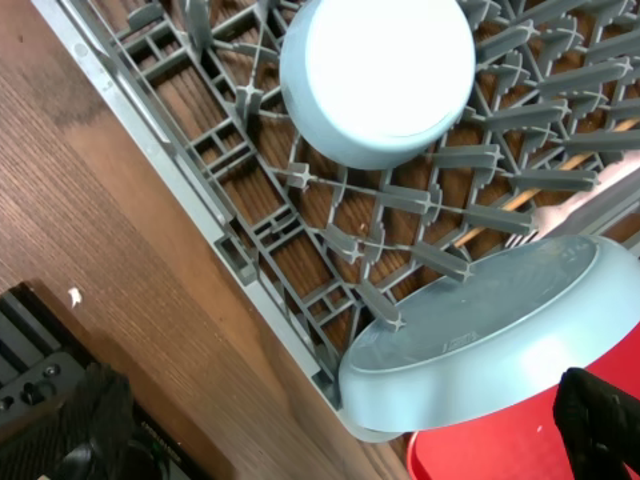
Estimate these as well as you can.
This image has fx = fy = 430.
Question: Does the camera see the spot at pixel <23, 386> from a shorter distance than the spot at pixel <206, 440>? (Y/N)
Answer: Y

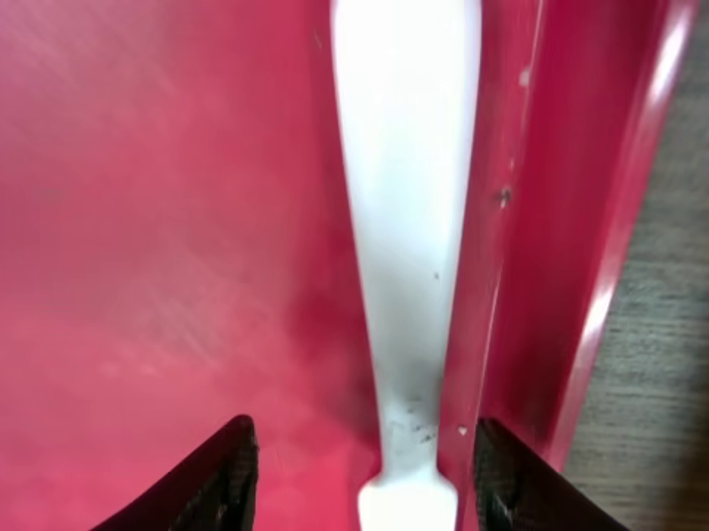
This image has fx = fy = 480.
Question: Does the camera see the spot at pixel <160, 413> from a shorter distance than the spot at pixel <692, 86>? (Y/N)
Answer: N

